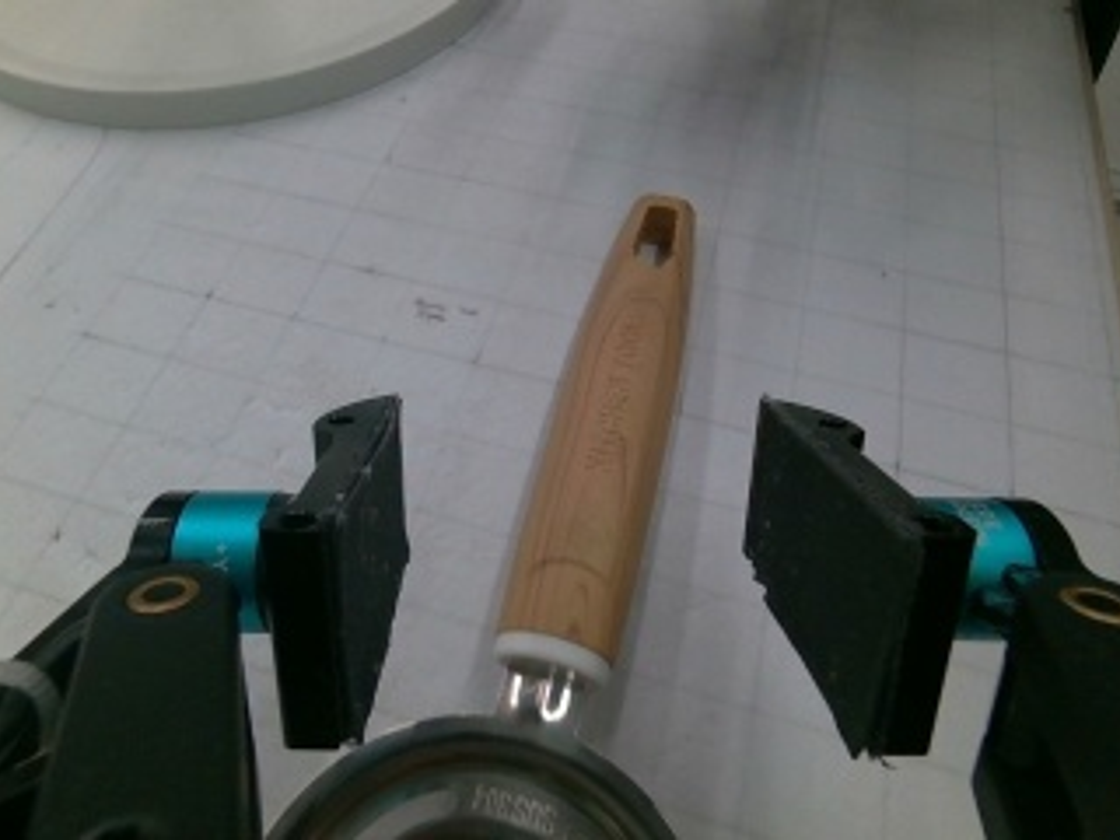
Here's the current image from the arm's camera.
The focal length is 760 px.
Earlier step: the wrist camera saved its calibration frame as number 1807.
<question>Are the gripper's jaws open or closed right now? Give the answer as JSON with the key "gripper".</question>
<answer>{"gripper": "open"}</answer>
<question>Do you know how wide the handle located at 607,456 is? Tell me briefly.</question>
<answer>0.024 m or so.</answer>
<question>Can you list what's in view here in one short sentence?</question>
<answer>A metal utensil with a wooden handle, part of a pale round object, and two black gripper jaws are seen over a white surface with grid lines.</answer>
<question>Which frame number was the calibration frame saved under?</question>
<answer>Frame number 1807</answer>
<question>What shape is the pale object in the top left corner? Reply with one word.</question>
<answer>Round</answer>
